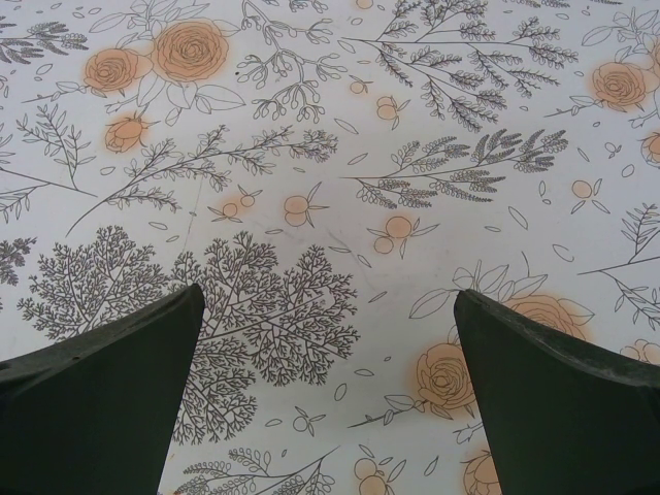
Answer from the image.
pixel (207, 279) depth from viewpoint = 17.7 centimeters
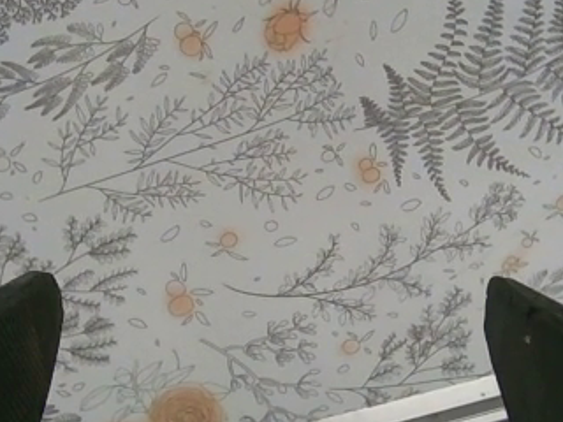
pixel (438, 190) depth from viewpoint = 35.8 centimeters
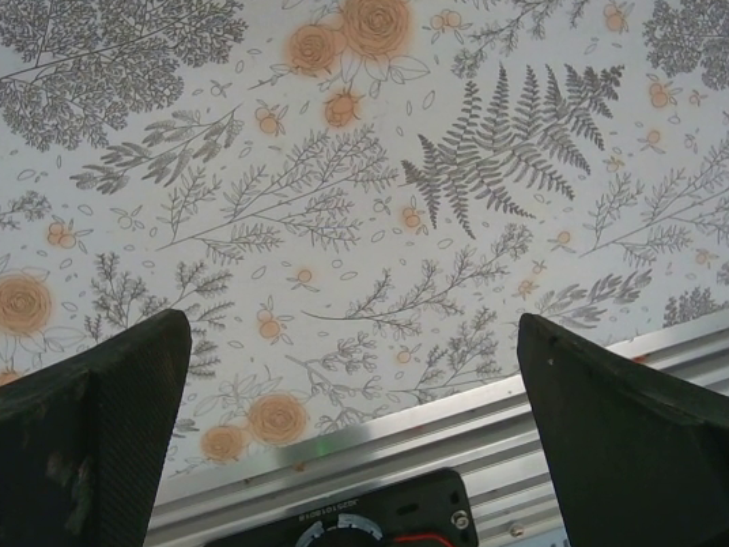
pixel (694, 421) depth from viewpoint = 7.8 centimeters
